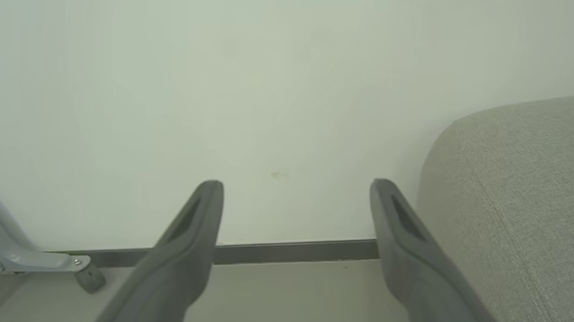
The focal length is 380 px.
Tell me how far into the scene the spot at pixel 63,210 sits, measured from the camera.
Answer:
I'd estimate 81.4 centimeters.
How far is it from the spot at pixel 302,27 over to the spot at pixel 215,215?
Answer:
Roughly 50.1 centimeters in a straight line.
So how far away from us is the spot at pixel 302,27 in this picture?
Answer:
Approximately 55.6 centimeters.
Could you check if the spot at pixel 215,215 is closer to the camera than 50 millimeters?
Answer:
No.
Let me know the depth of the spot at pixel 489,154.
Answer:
The depth is 39.6 centimeters.
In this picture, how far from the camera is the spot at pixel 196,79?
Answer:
62.3 centimeters.
